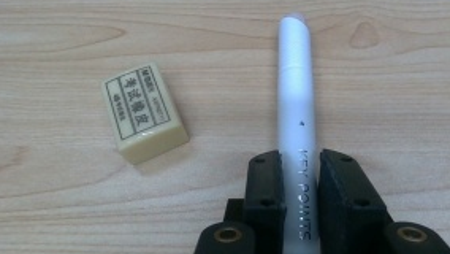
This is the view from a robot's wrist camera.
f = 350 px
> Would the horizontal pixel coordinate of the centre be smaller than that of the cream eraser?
no
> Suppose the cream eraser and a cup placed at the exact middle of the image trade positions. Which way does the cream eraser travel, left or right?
right
